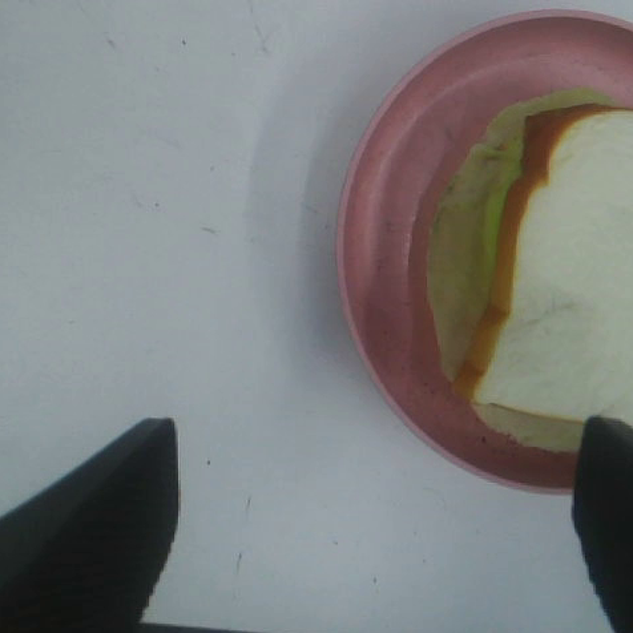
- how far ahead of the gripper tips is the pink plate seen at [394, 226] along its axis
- 7.2in
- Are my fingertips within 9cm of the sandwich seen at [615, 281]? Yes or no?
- no
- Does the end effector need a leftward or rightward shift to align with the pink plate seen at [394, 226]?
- right
